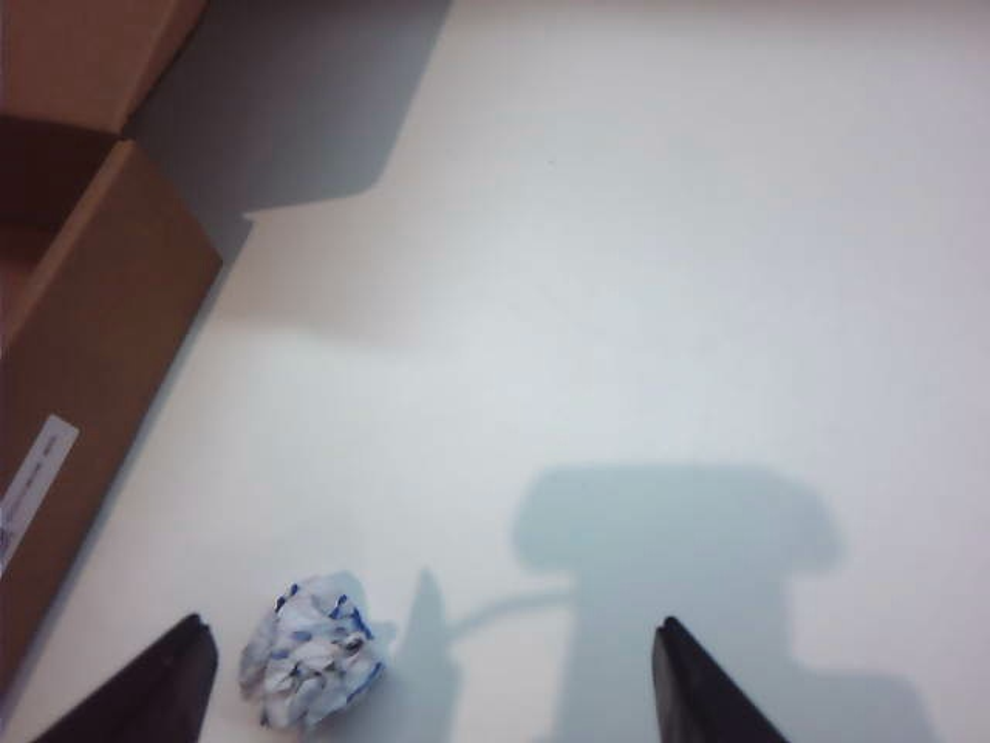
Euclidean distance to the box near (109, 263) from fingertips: 15.7 centimeters
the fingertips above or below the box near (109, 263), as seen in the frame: below
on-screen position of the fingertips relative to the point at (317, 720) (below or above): above
